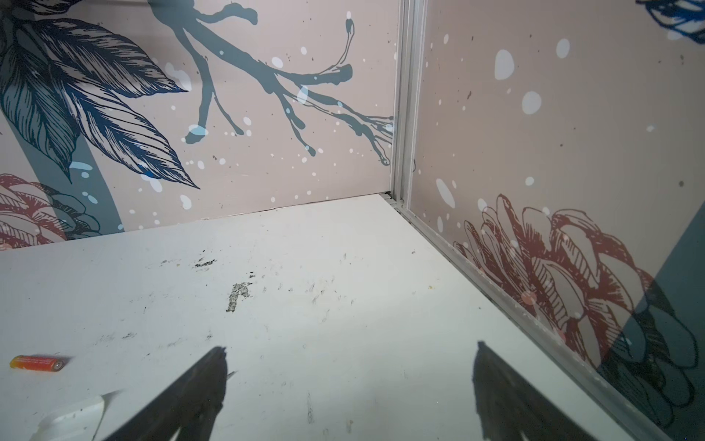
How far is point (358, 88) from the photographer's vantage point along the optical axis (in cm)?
50.1

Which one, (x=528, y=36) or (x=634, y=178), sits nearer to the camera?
(x=634, y=178)

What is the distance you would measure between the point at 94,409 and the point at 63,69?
1.493 ft

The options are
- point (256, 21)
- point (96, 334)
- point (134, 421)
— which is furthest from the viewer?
point (256, 21)

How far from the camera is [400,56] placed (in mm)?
488

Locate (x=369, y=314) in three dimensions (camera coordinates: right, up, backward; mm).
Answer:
(20, -102, -276)

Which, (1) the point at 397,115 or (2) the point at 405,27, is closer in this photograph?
(2) the point at 405,27

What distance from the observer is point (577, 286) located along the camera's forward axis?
26.8 centimetres

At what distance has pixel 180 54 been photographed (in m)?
0.41

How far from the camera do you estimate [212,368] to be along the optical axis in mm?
84

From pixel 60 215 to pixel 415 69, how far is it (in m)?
0.69

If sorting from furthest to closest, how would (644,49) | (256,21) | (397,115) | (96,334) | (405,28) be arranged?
(397,115) → (405,28) → (256,21) → (96,334) → (644,49)

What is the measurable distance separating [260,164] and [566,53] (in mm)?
479

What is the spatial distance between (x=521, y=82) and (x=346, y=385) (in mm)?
355

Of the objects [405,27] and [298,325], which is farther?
[405,27]

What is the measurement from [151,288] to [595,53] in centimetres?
53.1

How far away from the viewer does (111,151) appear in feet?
1.40

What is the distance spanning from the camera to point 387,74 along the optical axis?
0.50 m

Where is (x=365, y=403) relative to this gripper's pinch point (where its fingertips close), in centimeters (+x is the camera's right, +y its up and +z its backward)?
(1.2, -9.1, -10.5)

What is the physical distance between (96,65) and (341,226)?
44.8 cm

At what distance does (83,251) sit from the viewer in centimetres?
38.4

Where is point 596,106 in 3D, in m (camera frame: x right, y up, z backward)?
(0.224, 0.094, -0.225)

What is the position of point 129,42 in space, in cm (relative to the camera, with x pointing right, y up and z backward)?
(-34.4, 25.3, -38.2)

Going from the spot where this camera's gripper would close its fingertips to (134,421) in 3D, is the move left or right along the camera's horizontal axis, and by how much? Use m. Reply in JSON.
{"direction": "left", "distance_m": 0.053}

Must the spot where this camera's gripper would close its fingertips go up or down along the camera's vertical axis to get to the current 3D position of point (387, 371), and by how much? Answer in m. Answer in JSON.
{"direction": "down", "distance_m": 0.079}

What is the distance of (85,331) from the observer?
0.26 m

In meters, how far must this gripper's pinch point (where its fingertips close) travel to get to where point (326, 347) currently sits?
0.17
